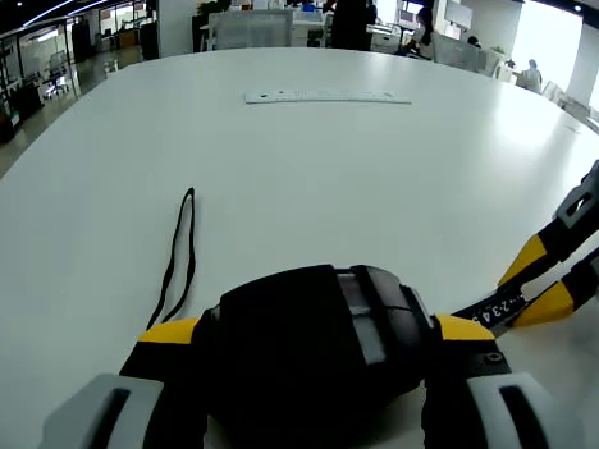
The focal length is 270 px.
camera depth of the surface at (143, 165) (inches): 10.0
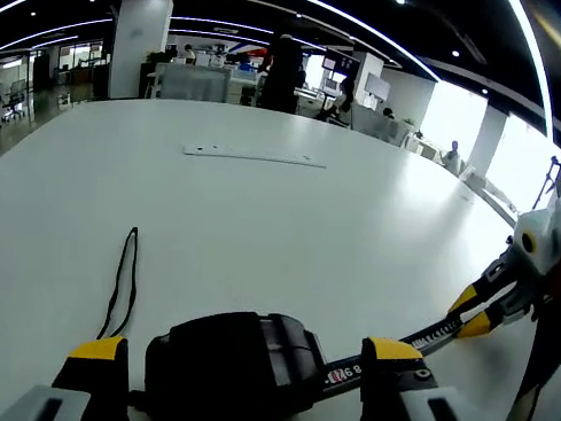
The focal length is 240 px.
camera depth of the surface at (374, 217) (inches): 15.2
